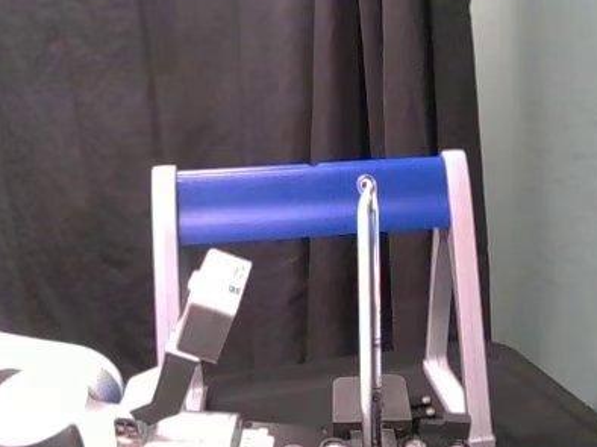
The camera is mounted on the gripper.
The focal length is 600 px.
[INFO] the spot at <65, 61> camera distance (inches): 49.9
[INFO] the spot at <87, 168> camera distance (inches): 51.2
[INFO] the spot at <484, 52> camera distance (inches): 51.5
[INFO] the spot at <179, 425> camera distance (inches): 14.8
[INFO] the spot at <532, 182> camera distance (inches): 46.2
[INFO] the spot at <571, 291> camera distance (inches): 42.9
